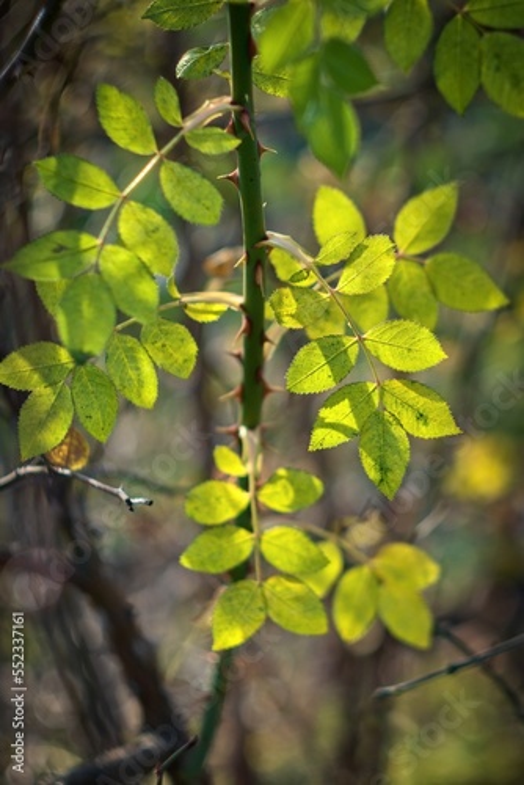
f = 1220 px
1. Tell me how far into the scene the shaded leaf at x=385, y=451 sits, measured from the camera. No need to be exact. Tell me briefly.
It's roughly 30 centimetres from the lens.
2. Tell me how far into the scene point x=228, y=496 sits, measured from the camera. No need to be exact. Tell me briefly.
It's roughly 36 centimetres from the lens.
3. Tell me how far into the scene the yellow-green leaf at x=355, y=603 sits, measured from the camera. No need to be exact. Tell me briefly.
It's roughly 42 centimetres from the lens.
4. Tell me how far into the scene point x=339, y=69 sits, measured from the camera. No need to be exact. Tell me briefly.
It's roughly 26 centimetres from the lens.
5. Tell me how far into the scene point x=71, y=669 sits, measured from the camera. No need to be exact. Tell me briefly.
It's roughly 50 centimetres from the lens.
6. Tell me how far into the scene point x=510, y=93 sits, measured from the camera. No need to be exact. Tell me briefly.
It's roughly 31 centimetres from the lens.
